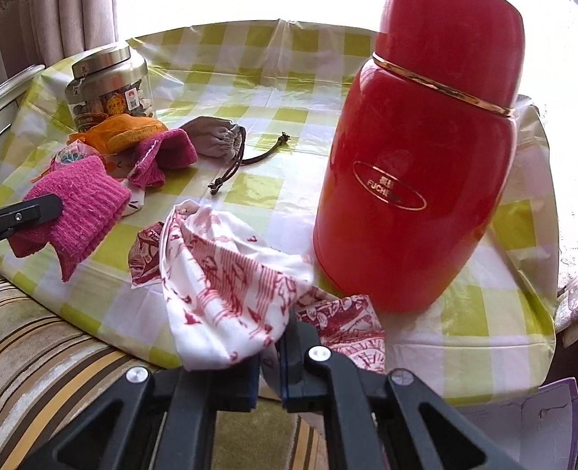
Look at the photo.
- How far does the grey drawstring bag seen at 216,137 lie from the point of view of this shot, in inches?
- ~12.8 in
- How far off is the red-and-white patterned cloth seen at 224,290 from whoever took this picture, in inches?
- ~3.1 in
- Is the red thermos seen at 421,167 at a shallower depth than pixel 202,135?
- yes
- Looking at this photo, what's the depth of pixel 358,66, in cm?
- ~46.8 cm
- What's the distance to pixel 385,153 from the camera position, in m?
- ~0.126 m
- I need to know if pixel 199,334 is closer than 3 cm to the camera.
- no
